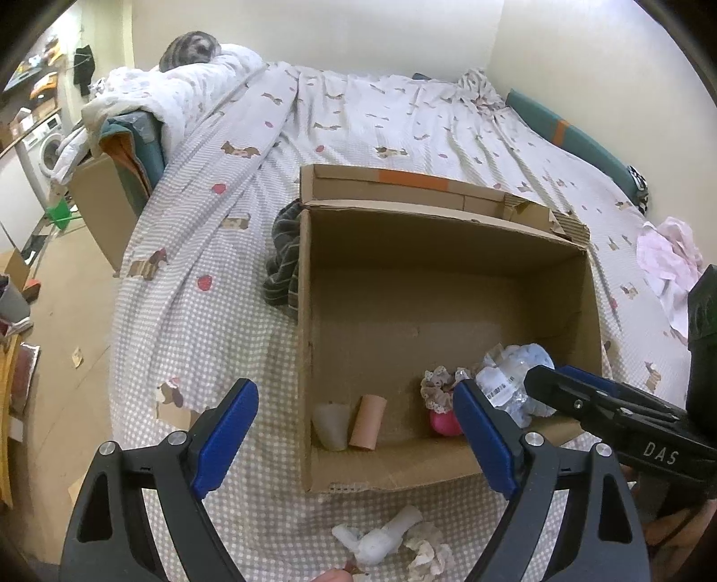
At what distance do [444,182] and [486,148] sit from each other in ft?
1.67

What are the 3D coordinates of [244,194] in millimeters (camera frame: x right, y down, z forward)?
(-189, -188, 415)

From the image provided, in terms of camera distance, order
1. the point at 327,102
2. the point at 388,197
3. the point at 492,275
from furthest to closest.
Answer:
the point at 327,102 → the point at 388,197 → the point at 492,275

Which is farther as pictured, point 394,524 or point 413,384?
point 413,384

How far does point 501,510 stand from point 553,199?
0.71 metres

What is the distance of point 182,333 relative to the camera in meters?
0.26

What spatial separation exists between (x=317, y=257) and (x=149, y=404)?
0.23 meters

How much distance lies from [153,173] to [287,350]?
38.5cm

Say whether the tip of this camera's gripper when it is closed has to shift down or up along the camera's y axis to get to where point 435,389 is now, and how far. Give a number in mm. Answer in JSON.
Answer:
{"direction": "down", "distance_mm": 45}

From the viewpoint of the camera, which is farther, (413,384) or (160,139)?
(160,139)

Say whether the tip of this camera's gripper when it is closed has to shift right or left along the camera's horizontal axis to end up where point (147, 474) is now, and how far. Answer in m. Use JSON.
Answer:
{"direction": "left", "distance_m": 0.061}

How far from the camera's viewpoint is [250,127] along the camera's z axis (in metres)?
0.48

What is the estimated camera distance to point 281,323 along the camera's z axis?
0.952 ft

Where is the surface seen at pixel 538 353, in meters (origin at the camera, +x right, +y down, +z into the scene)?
(0.185, 0.049, 0.232)

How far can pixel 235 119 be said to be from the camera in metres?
0.46

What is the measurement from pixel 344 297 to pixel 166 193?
35.6cm

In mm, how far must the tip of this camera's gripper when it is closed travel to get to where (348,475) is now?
87

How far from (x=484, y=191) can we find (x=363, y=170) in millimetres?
185

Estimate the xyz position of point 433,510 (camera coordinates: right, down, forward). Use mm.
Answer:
(70, 187, 192)

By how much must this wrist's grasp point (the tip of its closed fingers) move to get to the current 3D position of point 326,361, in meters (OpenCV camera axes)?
(-0.027, 0.019, 0.124)

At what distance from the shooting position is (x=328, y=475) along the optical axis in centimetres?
16.1

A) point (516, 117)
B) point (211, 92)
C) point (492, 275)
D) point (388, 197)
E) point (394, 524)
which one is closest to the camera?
point (394, 524)

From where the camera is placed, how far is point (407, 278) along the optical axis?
0.28 metres

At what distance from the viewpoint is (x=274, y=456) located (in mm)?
204

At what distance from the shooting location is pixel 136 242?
327 mm

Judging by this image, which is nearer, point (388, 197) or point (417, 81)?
point (388, 197)

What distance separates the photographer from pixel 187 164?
0.37 m
